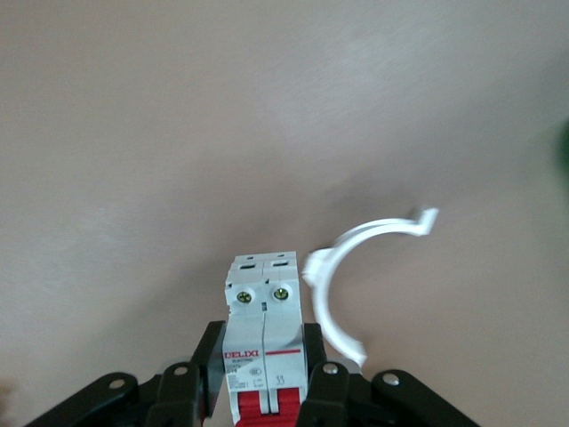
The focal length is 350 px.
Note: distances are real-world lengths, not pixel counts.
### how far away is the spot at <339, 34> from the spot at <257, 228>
16.0 cm

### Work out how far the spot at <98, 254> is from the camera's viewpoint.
29.5 cm

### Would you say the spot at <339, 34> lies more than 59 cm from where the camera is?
no

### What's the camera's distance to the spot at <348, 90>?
25.9 cm

